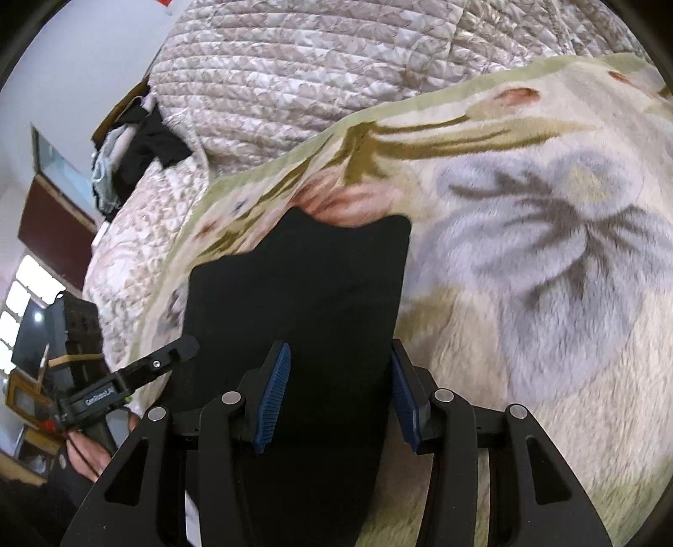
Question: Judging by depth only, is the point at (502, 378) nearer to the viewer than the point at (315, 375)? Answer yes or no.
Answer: yes

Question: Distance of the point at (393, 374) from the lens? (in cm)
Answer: 10.1 cm

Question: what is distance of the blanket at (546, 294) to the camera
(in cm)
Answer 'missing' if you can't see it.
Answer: 8.8 cm

